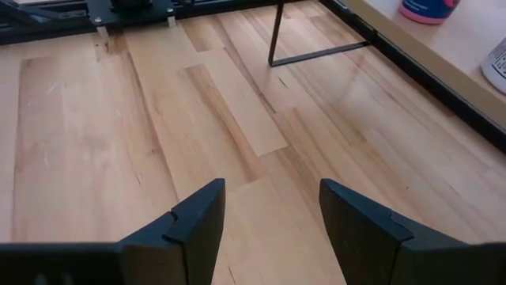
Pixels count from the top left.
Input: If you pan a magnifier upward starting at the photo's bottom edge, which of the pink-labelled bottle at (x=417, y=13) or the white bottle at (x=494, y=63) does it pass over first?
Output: the white bottle
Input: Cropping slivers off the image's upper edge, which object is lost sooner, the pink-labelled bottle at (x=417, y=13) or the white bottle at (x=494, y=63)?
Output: the pink-labelled bottle
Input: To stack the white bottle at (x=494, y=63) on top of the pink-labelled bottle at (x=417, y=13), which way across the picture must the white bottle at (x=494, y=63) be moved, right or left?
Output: left
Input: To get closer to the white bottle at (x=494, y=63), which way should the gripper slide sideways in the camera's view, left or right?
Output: right
